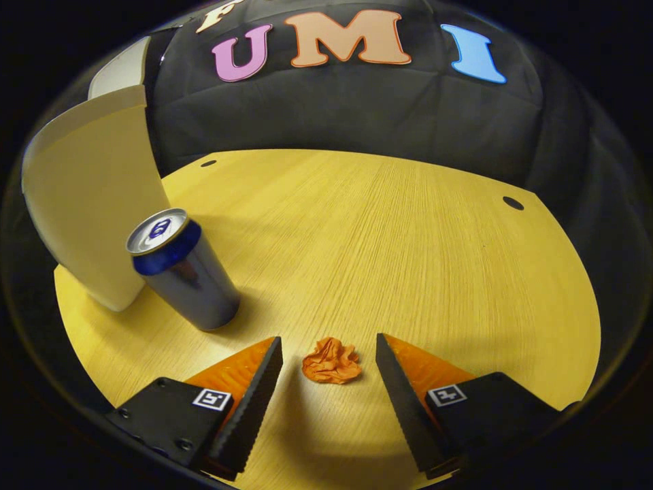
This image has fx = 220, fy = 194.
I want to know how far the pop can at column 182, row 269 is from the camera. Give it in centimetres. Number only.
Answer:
12.0
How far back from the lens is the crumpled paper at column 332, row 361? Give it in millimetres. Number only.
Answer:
136
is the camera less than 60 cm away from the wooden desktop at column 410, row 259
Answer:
yes
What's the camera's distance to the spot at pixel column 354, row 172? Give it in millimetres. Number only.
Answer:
420
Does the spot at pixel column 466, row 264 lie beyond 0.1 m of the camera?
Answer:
yes
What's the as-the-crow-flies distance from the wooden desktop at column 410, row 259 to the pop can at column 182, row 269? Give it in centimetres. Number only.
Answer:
20.7
